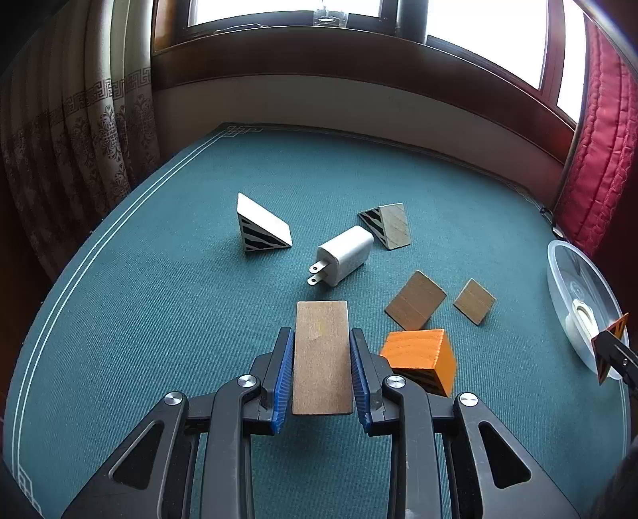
**Question:** what depth is the plain wooden block @ column 321, row 355 at
No need to be exact. Write numbers in words.
**Answer:** eleven centimetres

**Question:** If you measured from the camera, how much farther would the white charger plug @ column 343, row 256 be than the point at column 432, row 354? No need to be exact. Write numbers in words.
**Answer:** four centimetres

**Question:** Length of the straight line joining the white charger plug @ column 343, row 256 and the orange cube @ column 423, row 359? No need to be exact. Write numbers in words.
**Answer:** nine centimetres

**Question:** From the camera, how far is the orange cube @ column 423, row 359? No need to be exact. Write numbers in words.
**Answer:** thirteen centimetres

**Question:** What's the distance from my viewpoint to the point at column 199, row 149? No need to be exact. Write numbers in words.
**Answer:** thirty-six centimetres

**Question:** The point at column 444, row 102 and the point at column 353, row 428: which is further from the camera?
**Answer:** the point at column 444, row 102

